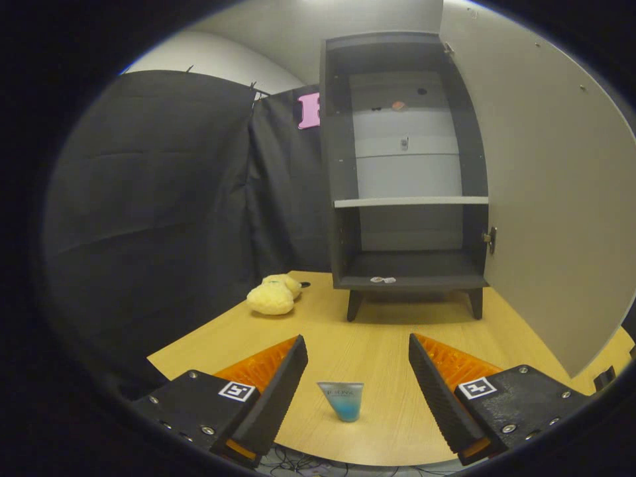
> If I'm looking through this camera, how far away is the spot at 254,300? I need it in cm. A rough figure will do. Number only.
53
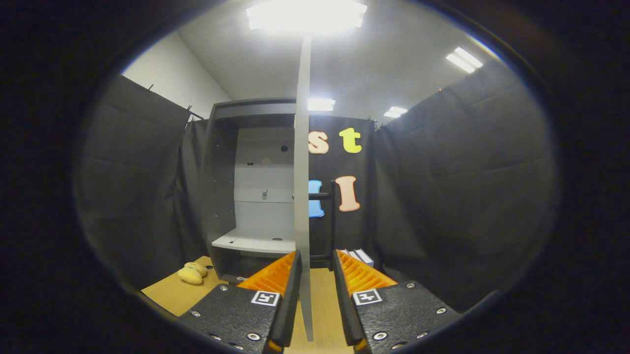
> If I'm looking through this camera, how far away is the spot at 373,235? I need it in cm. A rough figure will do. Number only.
119
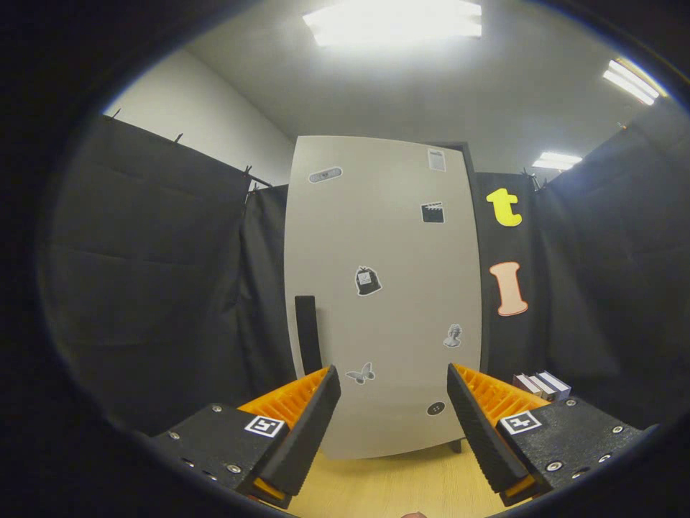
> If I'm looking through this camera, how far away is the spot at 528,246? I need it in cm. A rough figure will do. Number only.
97
